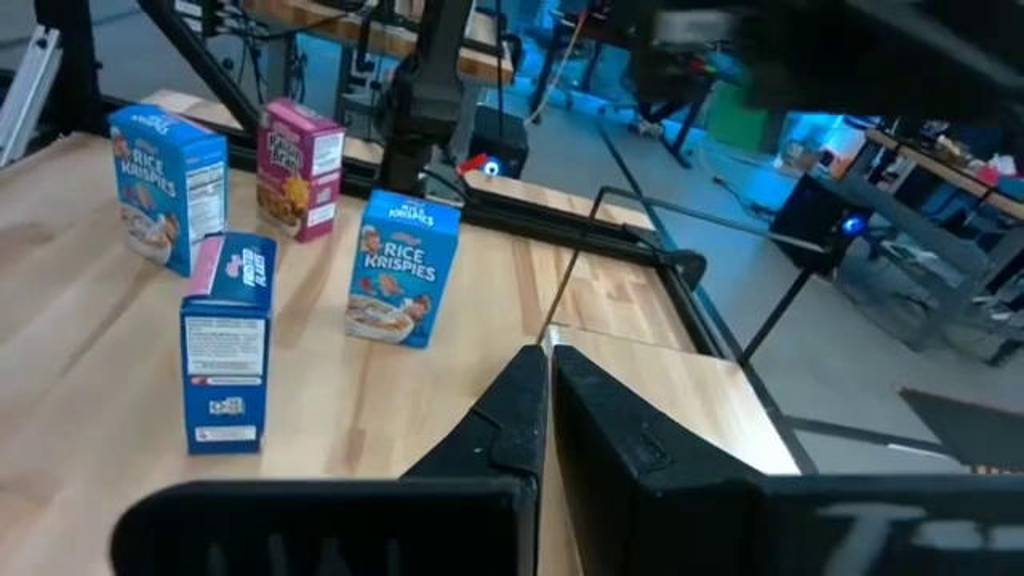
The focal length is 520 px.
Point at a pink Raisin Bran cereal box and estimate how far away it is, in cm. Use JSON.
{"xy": [300, 136], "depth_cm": 47.7}
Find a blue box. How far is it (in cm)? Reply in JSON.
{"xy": [410, 226], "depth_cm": 38.8}
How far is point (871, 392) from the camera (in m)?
2.31
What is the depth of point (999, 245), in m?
2.60
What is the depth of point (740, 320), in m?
2.55
